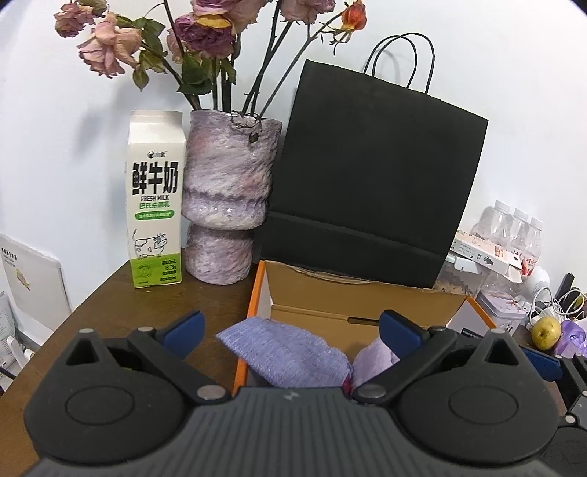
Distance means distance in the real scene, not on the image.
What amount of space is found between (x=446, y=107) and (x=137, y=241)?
0.42 meters

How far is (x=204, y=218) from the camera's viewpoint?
0.33 metres

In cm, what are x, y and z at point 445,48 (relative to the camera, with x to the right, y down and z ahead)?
(26.3, -33.4, 32.1)

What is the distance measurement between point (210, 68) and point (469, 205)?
1.567 feet

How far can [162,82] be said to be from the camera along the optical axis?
1.238 feet

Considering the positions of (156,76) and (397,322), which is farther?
(156,76)

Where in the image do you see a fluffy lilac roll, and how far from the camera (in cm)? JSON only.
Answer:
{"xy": [375, 360], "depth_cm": 23.1}

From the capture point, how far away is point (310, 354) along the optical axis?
234mm

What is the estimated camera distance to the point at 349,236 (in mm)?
346

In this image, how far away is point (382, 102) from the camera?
0.28 m

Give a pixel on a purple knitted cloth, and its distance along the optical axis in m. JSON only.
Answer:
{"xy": [286, 349], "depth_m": 0.211}

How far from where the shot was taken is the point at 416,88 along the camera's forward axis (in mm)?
360

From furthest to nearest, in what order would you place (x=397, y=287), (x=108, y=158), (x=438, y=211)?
(x=108, y=158)
(x=397, y=287)
(x=438, y=211)

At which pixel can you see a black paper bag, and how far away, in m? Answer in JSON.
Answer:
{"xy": [366, 183], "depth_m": 0.322}

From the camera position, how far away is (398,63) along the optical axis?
1.141 feet

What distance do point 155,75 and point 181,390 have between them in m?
0.51

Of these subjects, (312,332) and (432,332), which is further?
(312,332)

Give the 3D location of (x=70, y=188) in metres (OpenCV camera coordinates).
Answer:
(-0.501, -0.126, 0.460)

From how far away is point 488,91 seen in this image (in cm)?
33.9

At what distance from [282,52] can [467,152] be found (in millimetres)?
310

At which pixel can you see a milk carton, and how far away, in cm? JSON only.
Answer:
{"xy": [156, 199], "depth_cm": 30.0}
